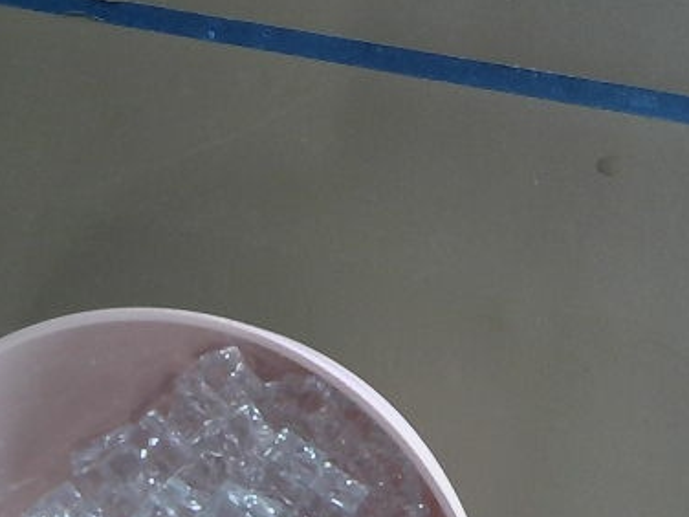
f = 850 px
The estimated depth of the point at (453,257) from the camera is 0.32 m.
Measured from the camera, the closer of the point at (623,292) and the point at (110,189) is the point at (623,292).
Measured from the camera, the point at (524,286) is 0.31 m away.
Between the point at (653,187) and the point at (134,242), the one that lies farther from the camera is the point at (134,242).
